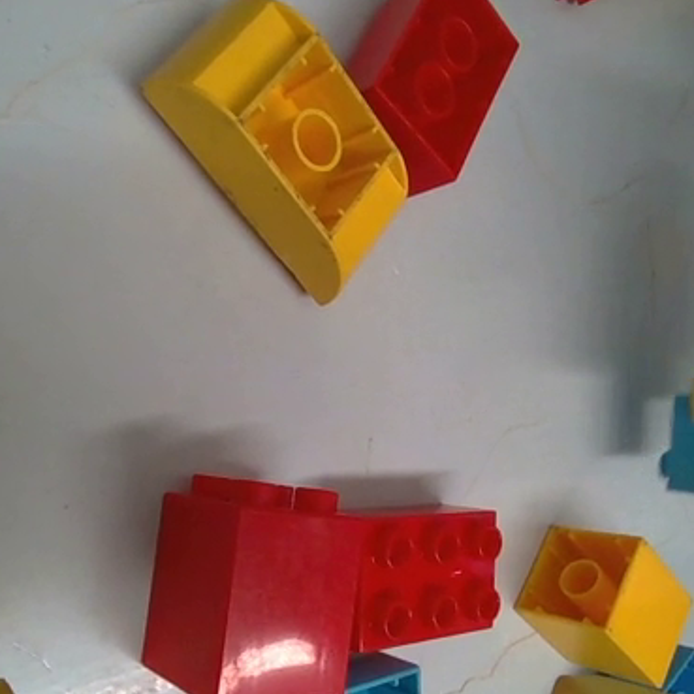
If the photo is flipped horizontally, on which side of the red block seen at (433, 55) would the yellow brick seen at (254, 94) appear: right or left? Right
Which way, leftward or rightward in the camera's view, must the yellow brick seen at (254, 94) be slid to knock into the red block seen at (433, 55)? Rightward
